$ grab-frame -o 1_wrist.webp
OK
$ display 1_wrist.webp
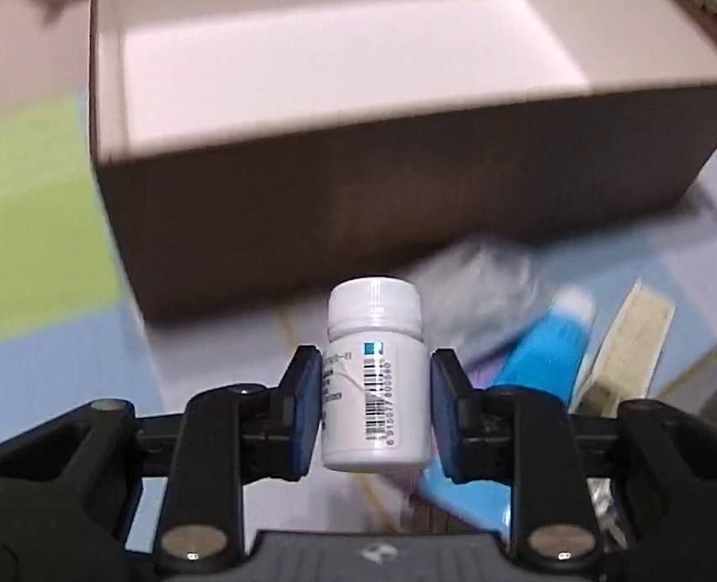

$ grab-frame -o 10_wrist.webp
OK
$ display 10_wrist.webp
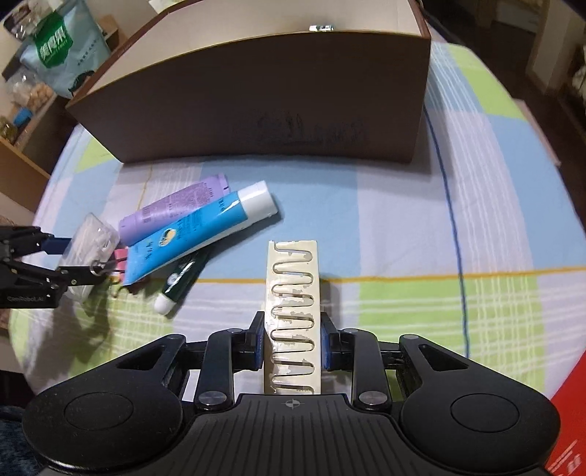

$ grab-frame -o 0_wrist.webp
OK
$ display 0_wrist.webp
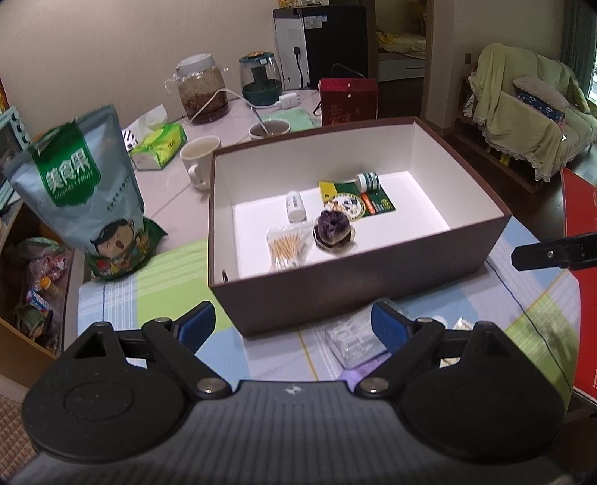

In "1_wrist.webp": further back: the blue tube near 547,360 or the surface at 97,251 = The surface at 97,251
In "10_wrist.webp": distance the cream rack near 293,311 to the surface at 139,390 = 0.08 m
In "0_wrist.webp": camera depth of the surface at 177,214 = 0.49 m
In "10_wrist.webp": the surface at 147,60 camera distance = 0.28 m
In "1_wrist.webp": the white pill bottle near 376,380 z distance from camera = 0.14 m
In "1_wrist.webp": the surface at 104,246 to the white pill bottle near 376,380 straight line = 0.23 m
